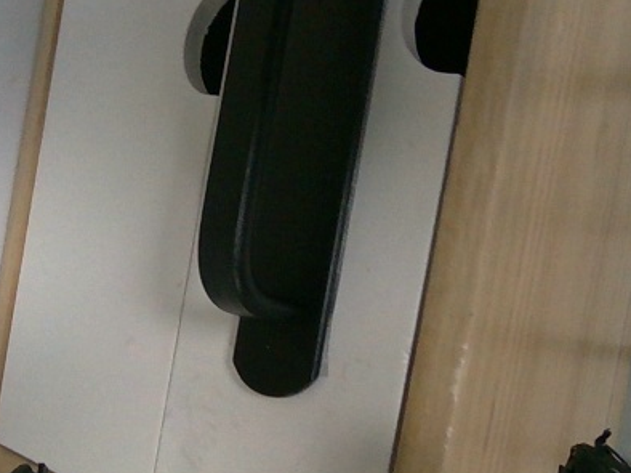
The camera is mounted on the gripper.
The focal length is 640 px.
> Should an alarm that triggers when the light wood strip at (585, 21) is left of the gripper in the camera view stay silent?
yes
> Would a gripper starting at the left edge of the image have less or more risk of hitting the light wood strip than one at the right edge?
less
